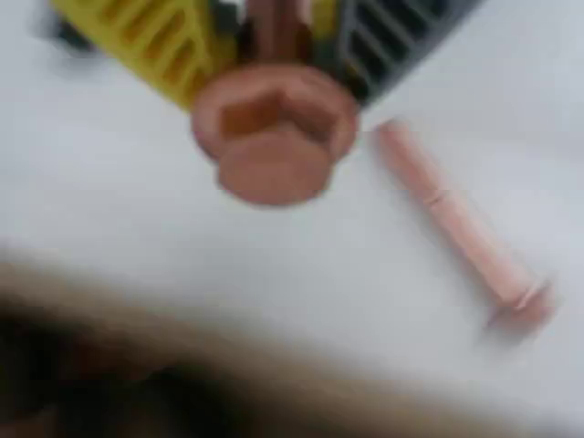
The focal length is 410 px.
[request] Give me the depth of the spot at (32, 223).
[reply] 26.5 cm.
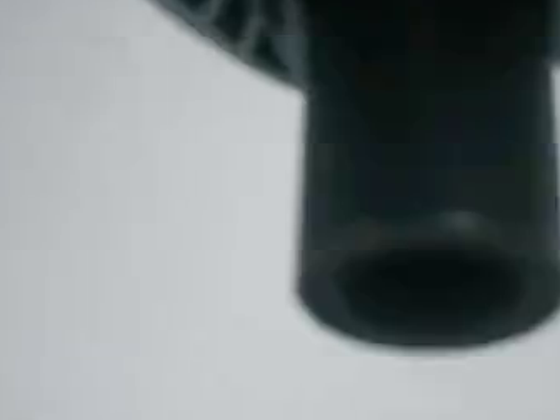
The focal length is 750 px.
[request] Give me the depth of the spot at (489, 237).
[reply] 8.0 cm.
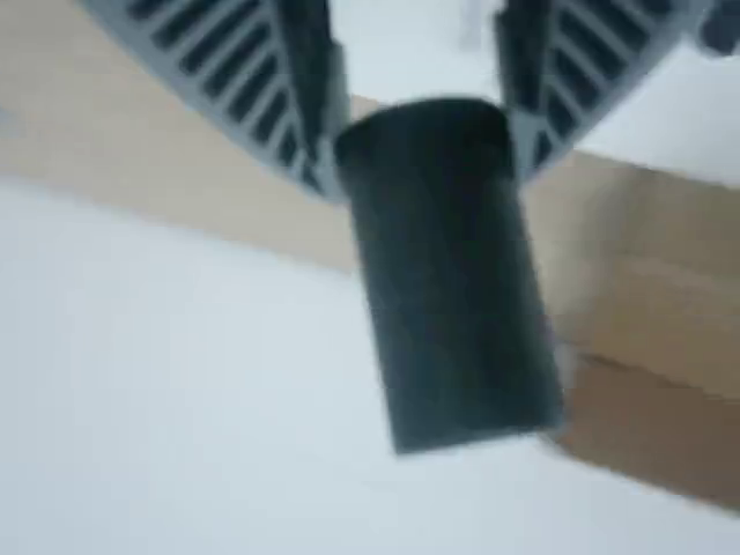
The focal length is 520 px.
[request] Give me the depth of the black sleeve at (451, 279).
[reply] 9.3 cm.
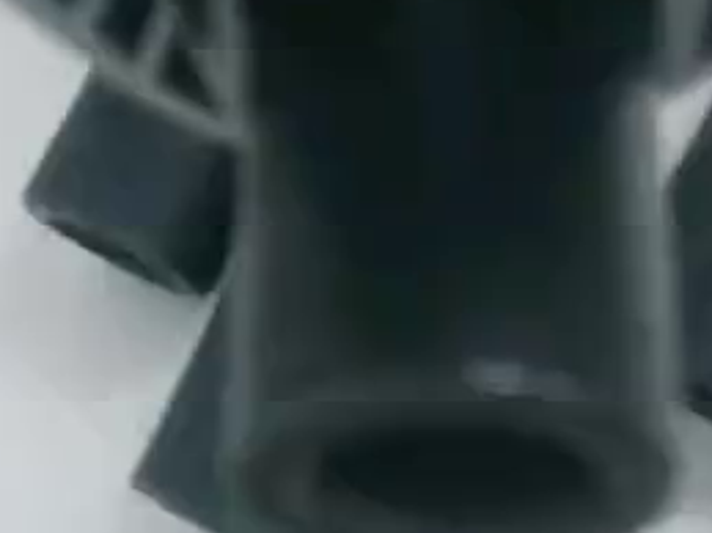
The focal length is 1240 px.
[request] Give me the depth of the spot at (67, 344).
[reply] 21.6 cm.
